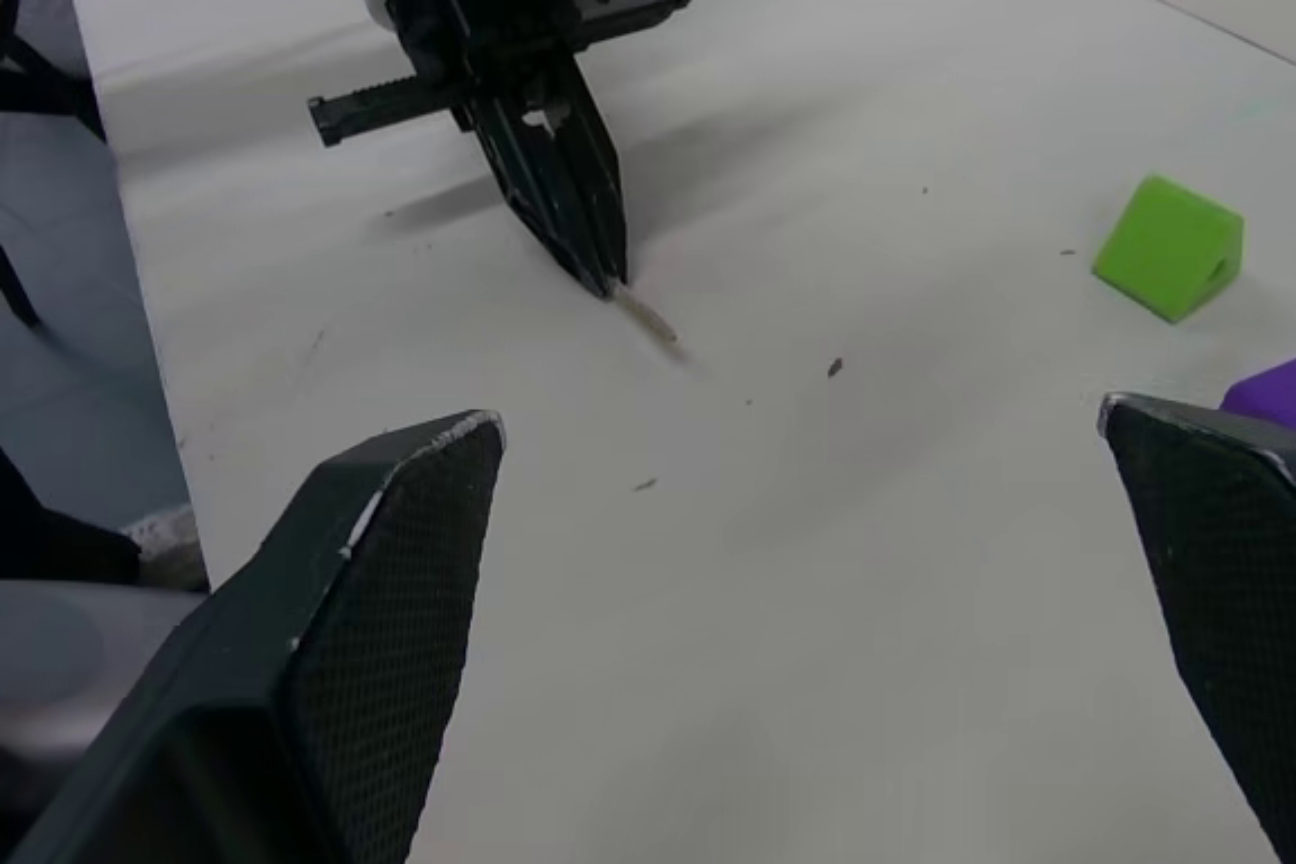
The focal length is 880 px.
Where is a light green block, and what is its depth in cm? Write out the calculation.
Pixel: (1166, 248)
Opposite edges: (1121, 216), (1230, 285)
Apparent span = √((1230 − 1121)² + (285 − 216)²) = 129 px
Physical span ≈ 3.7 cm
Depth = focal length × physical span / apparent span = 880 × 3.7 / 129 = 25.2 cm
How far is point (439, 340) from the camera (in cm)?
26.0
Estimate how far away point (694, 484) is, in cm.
22.0
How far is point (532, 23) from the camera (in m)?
0.26
